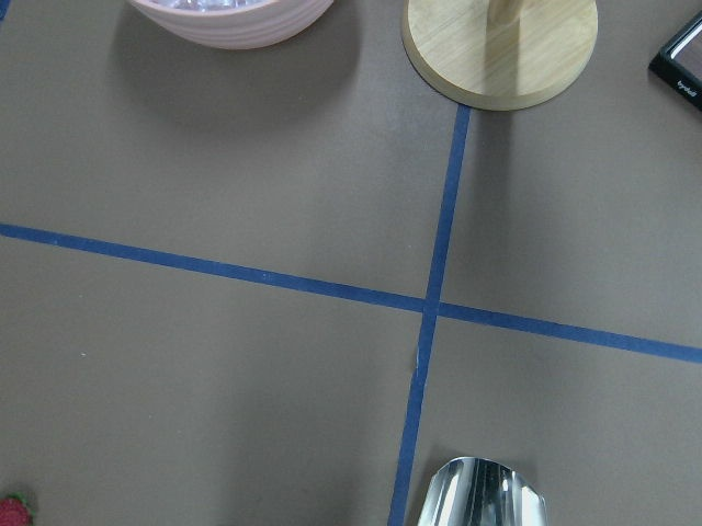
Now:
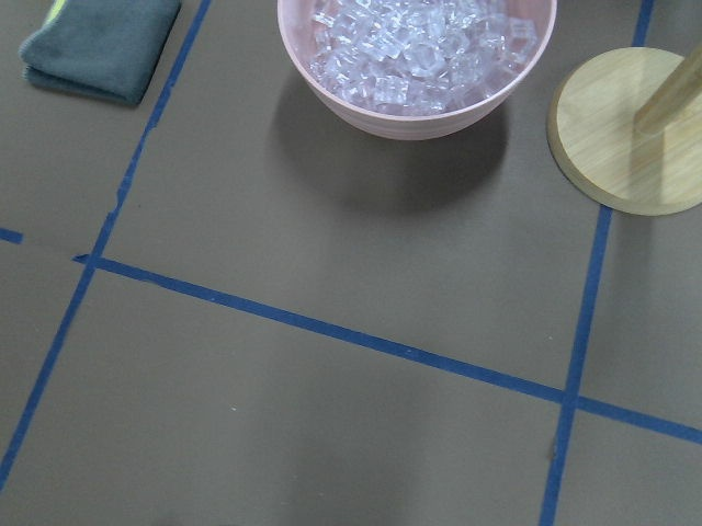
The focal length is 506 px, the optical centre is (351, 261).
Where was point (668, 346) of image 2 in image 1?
[531, 244]
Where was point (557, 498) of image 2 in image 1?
[422, 407]
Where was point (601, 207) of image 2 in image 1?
[459, 106]
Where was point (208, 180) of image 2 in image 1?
[44, 116]
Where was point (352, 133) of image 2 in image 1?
[195, 51]
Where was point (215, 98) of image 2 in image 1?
[46, 27]
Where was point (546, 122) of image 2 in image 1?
[400, 21]
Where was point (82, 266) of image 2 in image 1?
out of view
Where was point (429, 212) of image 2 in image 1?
[280, 128]
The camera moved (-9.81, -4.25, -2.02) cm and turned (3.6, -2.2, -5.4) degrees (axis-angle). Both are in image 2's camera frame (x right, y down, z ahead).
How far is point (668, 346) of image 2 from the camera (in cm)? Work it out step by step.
Match in image 1: (531, 244)
Lens distortion: small
With the camera's turn undone = (531, 244) rotated by (-3.6, 2.2, 5.4) degrees = (553, 294)
Shift in x = 553 − 668 = -115 px
Pixels from centre = 553 − 351 = 202 px
Depth = (focal length × move right − pixels from centre × move ahead) ÷ shift = (506 × (-9.81) − 202 × (-2.02)) ÷ (-115) = (-4963.86 − (-408.04)) ÷ (-115) = -4555.82 ÷ (-115) = 39.6 cm
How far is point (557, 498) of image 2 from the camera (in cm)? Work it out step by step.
Match in image 1: (422, 407)
Lens distortion: small
With the camera's turn undone = (422, 407) rotated by (-3.6, 2.2, 5.4) degrees = (428, 450)
Shift in x = 428 − 557 = -129 px
Pixels from centre = 428 − 351 = 77 px
Depth = (focal length × move right − pixels from centre × move ahead) ÷ shift = (506 × (-9.81) − 77 × (-2.02)) ÷ (-129) = (-4963.86 − (-155.54)) ÷ (-129) = -4808.32 ÷ (-129) = 37.3 cm
